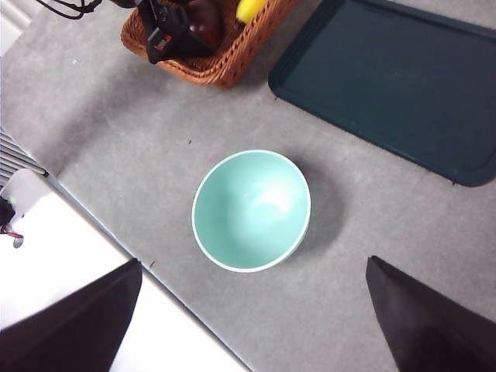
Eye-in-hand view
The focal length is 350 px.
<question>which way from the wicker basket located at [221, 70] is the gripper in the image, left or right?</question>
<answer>Right.</answer>
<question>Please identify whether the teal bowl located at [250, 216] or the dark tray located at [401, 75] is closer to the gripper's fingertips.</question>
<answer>The teal bowl.</answer>
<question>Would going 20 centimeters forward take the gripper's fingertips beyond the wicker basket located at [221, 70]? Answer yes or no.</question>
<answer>No.</answer>
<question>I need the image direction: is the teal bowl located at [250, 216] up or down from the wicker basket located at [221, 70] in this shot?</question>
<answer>Down.</answer>
